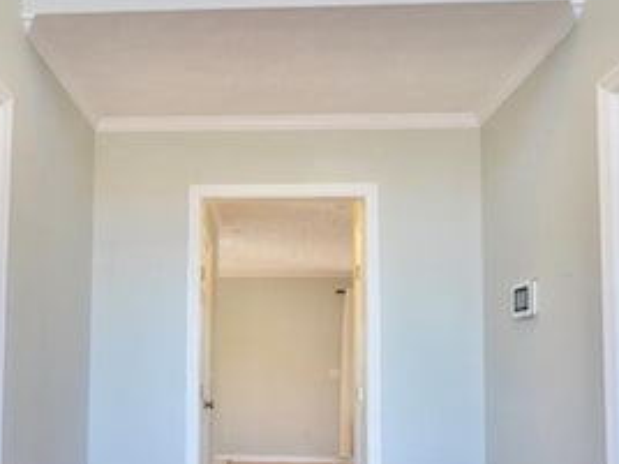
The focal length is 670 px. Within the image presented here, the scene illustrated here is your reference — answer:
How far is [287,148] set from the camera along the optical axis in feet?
10.6

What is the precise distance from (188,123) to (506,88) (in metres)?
1.38

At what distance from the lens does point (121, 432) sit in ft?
9.62

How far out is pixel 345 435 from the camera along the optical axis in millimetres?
7816

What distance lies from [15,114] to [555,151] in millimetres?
1821

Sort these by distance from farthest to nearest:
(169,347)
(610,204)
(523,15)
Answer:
1. (169,347)
2. (523,15)
3. (610,204)

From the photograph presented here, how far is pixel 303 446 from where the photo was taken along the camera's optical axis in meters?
7.99

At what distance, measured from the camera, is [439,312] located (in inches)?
123

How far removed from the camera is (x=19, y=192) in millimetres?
2113

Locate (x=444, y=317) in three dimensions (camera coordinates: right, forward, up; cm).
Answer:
(60, 313, -40)

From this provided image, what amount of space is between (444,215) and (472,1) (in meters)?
1.09

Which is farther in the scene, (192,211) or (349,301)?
(349,301)

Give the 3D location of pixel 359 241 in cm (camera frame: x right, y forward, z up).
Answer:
(24, 360, -6)

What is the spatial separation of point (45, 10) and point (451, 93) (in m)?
1.67

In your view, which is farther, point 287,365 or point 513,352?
point 287,365

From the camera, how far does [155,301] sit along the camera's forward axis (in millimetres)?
3060

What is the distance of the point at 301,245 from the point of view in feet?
21.8

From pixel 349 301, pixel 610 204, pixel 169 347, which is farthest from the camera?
pixel 349 301

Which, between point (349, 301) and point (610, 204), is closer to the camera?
point (610, 204)

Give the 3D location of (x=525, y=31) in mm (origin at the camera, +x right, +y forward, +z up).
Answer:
(724, 2554, 674)

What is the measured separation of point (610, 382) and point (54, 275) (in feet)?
6.27

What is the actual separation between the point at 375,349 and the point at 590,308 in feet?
3.63

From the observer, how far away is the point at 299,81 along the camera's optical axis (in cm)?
286
